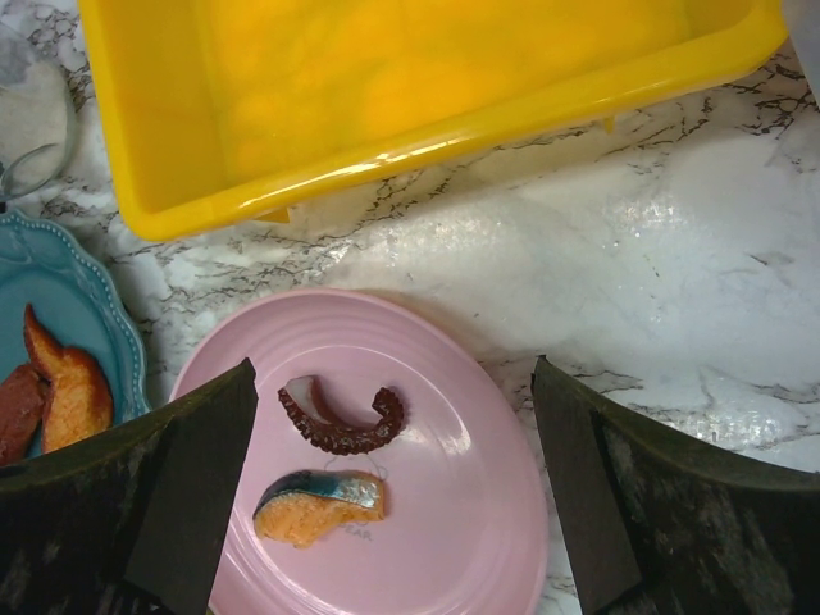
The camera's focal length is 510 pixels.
Question: Splitting the photo down the middle, which half would be wrong to throw away if the part of the yellow tray located at <246, 108> is needed, left or right?
Answer: left

Question: If the image were rotated a full 360 degrees, which side would the yellow tray located at <246, 108> be on, right or left?
Answer: left

